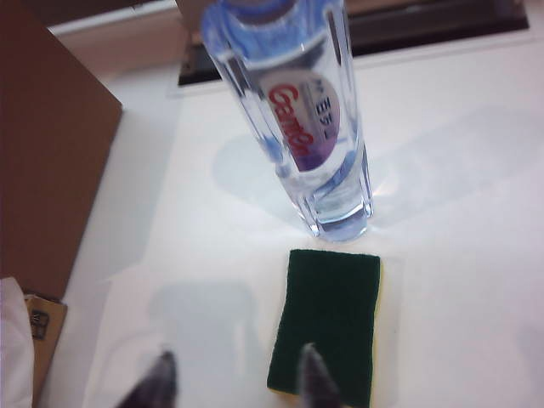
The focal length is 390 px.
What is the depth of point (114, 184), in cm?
42.1
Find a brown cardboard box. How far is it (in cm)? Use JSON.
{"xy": [59, 115], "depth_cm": 37.5}
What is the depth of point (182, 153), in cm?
41.3
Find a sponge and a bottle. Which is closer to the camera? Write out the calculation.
Sponge: at (331, 297), depth ~ 27.9 cm
Bottle: at (282, 51), depth ~ 14.6 cm
Comparison: 14.6 < 27.9
Closer: bottle
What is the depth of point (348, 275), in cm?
28.1
